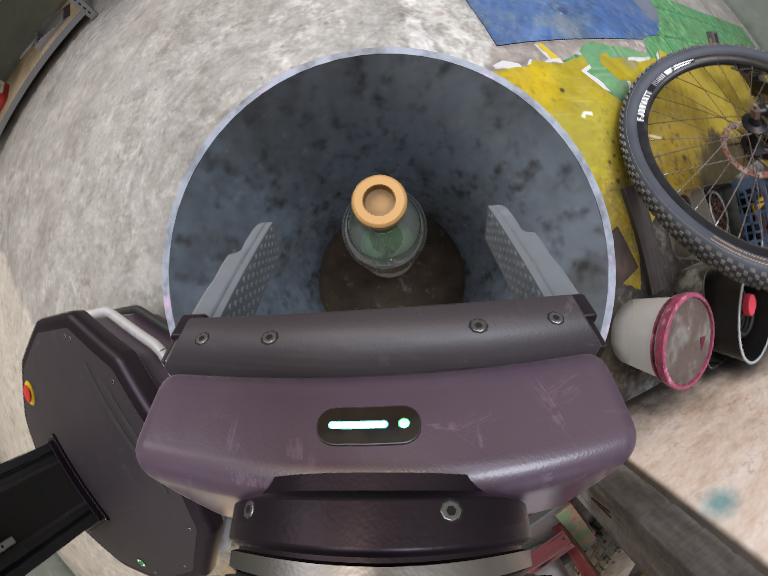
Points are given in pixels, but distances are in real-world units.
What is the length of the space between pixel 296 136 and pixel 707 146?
1.073 meters

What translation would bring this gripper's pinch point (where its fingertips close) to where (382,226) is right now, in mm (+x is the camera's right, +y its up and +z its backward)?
(1, 12, -60)

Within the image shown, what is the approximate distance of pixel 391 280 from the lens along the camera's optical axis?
52.9cm

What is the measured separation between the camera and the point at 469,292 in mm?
489

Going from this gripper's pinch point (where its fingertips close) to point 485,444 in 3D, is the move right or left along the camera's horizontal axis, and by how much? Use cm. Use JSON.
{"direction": "right", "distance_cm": 2.0}

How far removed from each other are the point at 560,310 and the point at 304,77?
0.213 m

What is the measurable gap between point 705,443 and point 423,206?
616 mm

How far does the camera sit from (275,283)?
0.356 meters

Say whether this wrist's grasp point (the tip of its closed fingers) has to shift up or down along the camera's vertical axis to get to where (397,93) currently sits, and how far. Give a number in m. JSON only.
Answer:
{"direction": "up", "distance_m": 0.124}

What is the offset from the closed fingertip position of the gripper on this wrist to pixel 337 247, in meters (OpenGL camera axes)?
(-0.077, 0.038, -0.372)

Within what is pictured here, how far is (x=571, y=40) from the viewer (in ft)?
1.707

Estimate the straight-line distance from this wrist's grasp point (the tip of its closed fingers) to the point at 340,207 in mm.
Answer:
309

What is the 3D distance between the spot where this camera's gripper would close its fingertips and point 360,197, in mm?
70

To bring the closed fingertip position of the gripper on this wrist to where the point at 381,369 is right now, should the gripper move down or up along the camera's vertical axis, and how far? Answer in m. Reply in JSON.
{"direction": "down", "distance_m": 0.048}

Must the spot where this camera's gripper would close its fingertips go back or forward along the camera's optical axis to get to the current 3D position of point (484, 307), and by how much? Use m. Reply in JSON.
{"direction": "back", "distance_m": 0.084}

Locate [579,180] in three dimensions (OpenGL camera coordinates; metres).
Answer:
(0.131, 0.072, -0.177)

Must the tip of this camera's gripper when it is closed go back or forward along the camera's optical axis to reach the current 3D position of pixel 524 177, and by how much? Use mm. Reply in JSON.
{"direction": "forward", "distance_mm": 77}

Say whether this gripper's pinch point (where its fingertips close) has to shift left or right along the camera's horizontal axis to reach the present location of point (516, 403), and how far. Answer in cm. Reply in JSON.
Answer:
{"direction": "right", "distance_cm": 2.7}

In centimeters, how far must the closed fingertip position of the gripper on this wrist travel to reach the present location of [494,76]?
13.4

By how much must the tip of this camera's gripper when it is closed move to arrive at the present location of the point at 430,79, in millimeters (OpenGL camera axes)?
(36, 121, -35)
